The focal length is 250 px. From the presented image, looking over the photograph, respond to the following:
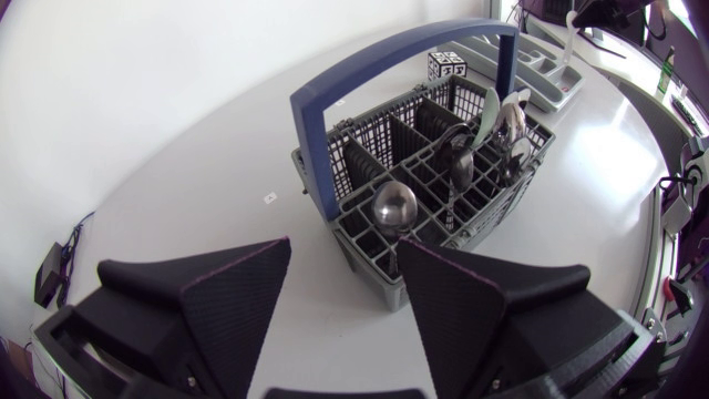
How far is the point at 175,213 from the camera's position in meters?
0.371

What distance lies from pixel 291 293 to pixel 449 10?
1201mm

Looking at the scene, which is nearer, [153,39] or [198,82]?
[153,39]

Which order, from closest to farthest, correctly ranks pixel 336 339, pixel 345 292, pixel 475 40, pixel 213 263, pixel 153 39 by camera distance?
1. pixel 213 263
2. pixel 336 339
3. pixel 345 292
4. pixel 153 39
5. pixel 475 40

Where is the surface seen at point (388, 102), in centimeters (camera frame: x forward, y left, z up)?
(24.3, -4.5, 7.9)

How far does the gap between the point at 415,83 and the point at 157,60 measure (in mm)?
588

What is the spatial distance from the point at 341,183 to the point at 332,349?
0.177 metres

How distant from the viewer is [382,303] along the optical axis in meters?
0.236

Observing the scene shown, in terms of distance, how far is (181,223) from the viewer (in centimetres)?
35.3

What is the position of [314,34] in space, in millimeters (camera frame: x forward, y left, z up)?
(628, 86, 417)

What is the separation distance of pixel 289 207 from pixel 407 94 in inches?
8.20

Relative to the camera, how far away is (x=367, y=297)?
0.242 meters

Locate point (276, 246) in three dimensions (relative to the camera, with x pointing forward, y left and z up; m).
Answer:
(0.094, 0.027, -0.026)

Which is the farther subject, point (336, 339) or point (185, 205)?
point (185, 205)

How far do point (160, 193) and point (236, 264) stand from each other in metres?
0.492

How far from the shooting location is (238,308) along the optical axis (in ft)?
0.215

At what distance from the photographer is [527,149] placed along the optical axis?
5.75 inches

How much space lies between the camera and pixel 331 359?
20.5 cm

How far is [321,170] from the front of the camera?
0.465 feet

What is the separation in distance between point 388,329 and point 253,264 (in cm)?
19.9

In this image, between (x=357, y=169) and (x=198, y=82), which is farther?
(x=198, y=82)

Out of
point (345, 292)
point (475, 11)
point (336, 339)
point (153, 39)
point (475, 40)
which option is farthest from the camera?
point (475, 11)

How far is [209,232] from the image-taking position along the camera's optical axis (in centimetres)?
33.3
